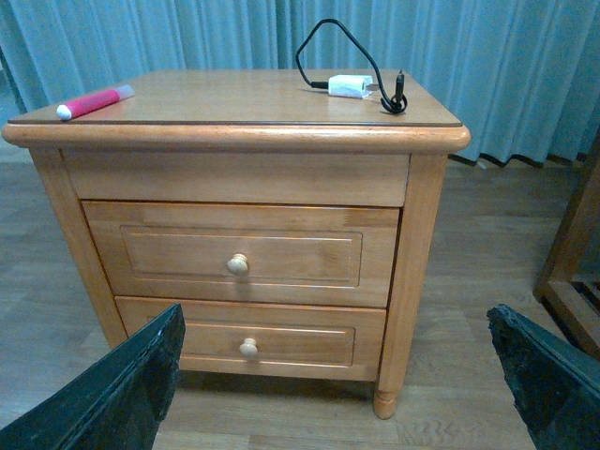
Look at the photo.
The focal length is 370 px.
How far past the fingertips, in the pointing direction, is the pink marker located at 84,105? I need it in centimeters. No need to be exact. about 33 cm
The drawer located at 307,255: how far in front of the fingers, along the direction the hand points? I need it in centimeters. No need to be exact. about 29 cm
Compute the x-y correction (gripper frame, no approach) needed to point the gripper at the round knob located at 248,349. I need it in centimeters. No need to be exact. left 8 cm / down 33 cm
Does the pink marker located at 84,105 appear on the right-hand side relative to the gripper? no
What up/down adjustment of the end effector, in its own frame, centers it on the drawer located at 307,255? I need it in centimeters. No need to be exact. down 18 cm
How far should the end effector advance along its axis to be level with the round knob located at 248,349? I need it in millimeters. about 286 mm
